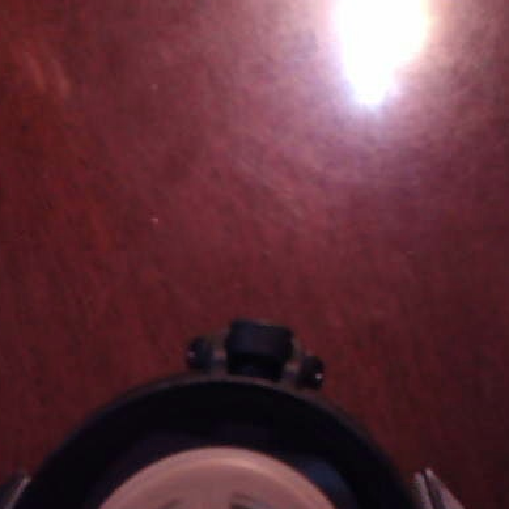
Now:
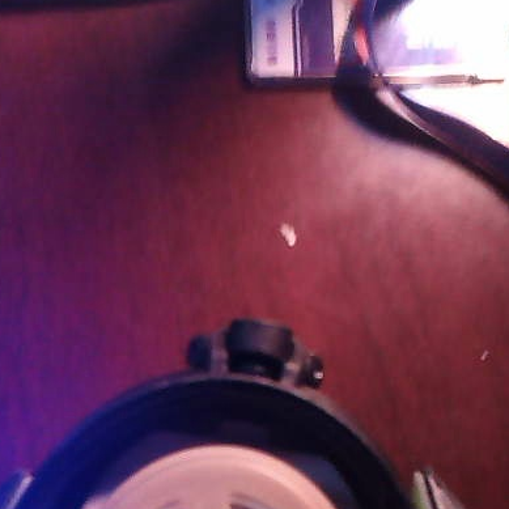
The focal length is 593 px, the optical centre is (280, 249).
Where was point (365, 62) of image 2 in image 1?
out of view
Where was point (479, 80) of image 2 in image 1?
out of view
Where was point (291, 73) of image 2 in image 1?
out of view
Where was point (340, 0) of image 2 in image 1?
out of view
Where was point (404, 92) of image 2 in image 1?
out of view
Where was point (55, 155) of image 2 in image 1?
out of view
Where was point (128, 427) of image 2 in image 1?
on the gripper
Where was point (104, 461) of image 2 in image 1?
on the gripper
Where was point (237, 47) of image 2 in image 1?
out of view
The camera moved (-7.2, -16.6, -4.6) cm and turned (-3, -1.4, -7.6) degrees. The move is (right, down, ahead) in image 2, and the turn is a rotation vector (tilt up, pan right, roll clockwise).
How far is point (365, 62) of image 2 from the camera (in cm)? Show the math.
Same point in image 1: out of view, so can't triangulate
Depth by eye ≈ 23.5 cm
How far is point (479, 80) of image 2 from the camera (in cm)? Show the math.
Same point in image 1: out of view, so can't triangulate
Depth by eye ≈ 23.8 cm
